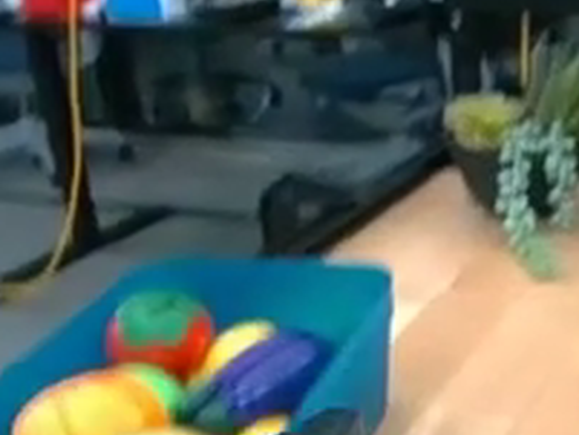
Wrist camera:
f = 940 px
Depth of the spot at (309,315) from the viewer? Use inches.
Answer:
Close to 17.8 inches.
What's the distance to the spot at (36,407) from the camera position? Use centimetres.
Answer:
The spot at (36,407) sits about 35.2 centimetres away.
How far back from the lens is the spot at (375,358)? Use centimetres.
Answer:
Roughly 41.0 centimetres.
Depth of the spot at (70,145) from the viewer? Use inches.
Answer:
123.2 inches.
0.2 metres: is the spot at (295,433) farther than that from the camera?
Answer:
nope
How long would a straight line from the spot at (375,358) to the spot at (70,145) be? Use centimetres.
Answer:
My estimate is 281.4 centimetres.
